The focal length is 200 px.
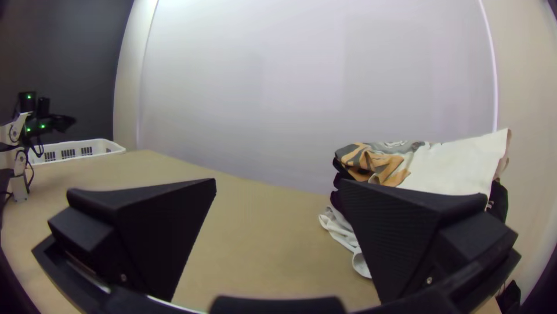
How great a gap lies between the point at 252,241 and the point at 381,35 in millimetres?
718

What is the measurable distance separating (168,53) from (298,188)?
978 millimetres

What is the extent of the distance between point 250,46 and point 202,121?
15.64 inches

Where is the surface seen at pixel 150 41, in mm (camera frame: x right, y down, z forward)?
(-846, -603, 1011)

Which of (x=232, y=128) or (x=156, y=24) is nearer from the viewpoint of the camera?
(x=232, y=128)

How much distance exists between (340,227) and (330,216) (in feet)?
0.118

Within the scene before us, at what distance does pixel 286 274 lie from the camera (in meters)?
0.235

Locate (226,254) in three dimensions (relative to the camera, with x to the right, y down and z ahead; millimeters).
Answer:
(-84, 193, 269)

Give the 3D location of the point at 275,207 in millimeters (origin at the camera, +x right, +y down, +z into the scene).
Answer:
(-9, 178, 455)

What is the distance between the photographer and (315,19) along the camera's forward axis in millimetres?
650

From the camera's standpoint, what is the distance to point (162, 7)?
0.968 metres

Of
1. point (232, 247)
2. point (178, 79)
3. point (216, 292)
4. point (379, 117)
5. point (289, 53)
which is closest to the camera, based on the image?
point (216, 292)

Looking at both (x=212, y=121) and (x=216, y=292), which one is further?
(x=212, y=121)

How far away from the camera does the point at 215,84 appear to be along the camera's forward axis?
0.824 metres

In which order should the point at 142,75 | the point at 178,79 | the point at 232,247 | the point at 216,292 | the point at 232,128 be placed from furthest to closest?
1. the point at 142,75
2. the point at 178,79
3. the point at 232,128
4. the point at 232,247
5. the point at 216,292

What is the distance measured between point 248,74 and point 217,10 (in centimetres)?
40.2

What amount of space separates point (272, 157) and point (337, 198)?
41.1 cm

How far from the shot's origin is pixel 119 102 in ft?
3.953

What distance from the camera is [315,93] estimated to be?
2.220 feet

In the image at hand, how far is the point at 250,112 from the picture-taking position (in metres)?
0.772

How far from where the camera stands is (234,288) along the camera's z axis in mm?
197

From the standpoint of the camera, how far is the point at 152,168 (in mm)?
608

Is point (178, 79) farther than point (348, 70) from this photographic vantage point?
Yes
